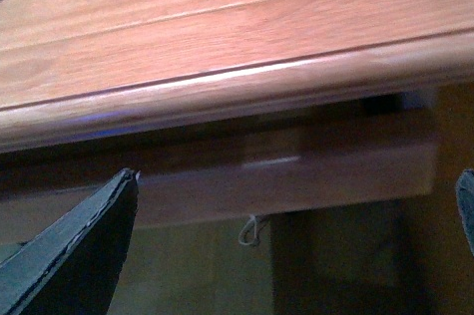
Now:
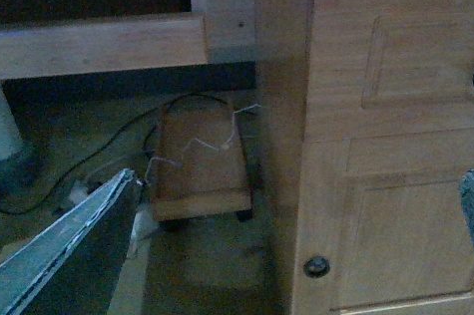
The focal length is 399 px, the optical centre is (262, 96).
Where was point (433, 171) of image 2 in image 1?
out of view
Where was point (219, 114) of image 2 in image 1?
hidden
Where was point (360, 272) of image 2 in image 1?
out of view
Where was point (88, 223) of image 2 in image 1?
on the gripper
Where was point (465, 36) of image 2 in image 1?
out of view
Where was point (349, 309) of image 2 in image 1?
out of view
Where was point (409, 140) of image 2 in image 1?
out of view
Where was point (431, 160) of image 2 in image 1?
out of view
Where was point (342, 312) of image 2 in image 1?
out of view
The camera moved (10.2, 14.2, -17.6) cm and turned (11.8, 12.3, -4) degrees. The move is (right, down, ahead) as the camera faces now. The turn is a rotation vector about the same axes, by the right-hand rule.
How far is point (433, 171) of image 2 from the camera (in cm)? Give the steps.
Same point in image 1: out of view, so can't triangulate
Depth by eye ≈ 51.8 cm
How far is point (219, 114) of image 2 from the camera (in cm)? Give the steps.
Same point in image 1: hidden, so can't triangulate
Depth by eye ≈ 119.2 cm
